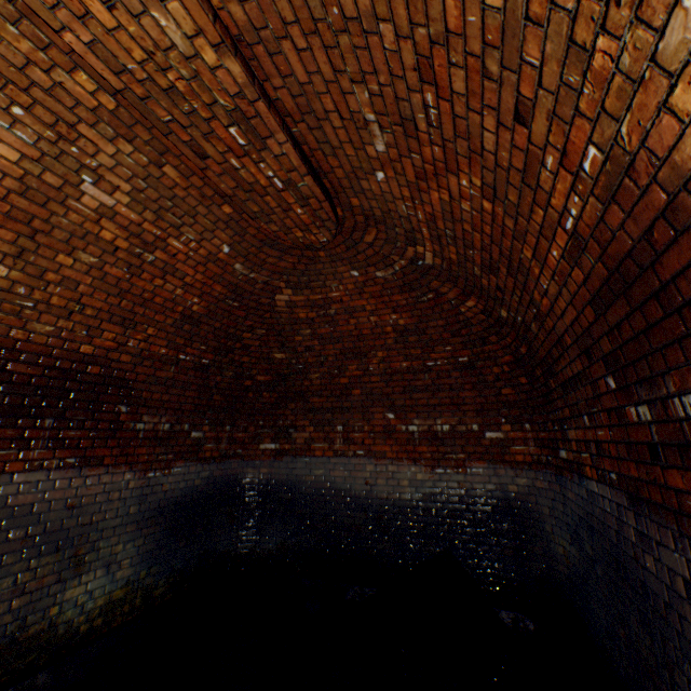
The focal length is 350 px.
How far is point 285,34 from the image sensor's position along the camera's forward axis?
187 cm

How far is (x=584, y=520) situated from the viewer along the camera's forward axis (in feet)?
9.58

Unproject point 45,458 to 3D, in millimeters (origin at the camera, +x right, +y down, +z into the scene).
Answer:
(-2769, 1043, 3193)

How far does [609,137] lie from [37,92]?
308cm

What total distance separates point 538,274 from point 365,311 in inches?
106

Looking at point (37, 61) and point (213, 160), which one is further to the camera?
point (213, 160)

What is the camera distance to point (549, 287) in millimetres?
2264

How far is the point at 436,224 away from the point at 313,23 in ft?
5.51

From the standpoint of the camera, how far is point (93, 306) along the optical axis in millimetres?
3340

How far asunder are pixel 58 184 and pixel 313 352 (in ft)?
11.5

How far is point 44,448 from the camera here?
10.5 feet

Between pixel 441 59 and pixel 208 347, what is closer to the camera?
pixel 441 59

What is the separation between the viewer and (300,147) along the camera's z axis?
268 cm

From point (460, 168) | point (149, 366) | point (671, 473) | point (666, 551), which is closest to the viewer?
point (671, 473)

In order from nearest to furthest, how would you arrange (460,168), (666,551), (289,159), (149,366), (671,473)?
(671,473)
(666,551)
(460,168)
(289,159)
(149,366)

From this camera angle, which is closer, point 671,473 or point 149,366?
point 671,473

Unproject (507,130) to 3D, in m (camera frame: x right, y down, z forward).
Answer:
(0.75, -0.99, 1.60)

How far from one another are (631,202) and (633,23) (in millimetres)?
533

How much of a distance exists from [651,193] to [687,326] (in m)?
0.46

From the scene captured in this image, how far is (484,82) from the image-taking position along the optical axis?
1.49 metres

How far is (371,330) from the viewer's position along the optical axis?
495 centimetres

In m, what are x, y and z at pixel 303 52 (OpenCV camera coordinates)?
(-0.23, -1.64, 1.94)

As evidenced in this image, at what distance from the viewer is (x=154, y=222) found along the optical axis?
3.21 m
